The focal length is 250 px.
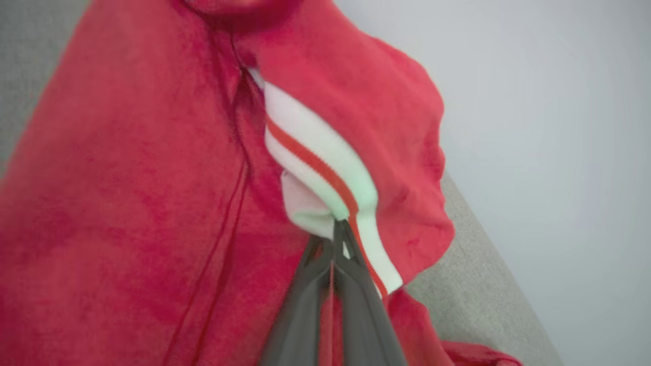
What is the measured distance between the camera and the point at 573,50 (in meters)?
0.203

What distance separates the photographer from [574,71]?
0.210m

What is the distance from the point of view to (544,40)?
0.219 m

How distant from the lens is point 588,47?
0.637 ft

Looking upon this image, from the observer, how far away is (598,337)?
275mm

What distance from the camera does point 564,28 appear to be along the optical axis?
20.2cm
